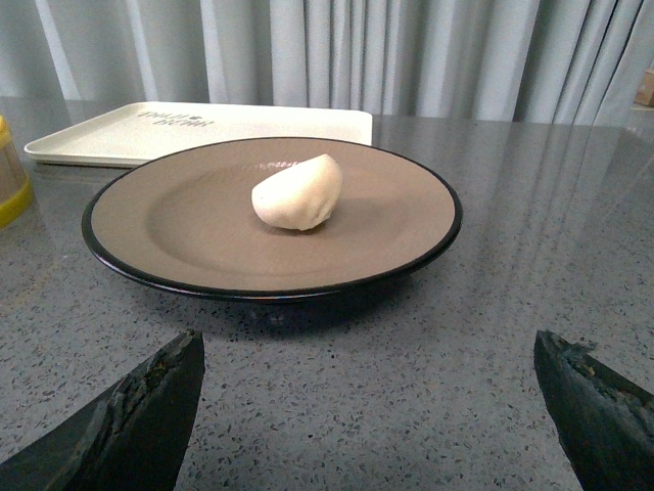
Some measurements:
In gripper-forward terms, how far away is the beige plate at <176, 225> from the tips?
Around 6.2 in to go.
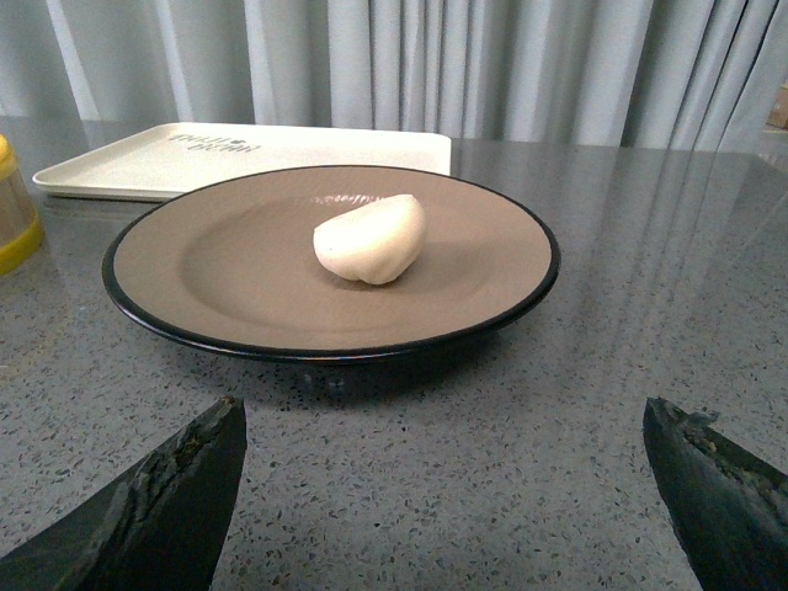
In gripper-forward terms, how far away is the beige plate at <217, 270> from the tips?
Around 6.3 in to go.
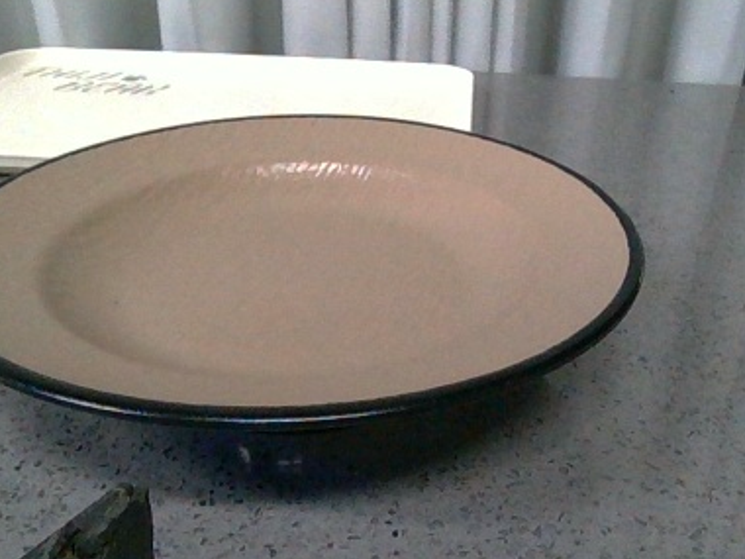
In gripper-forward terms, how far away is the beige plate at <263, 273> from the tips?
Around 7.4 in to go.
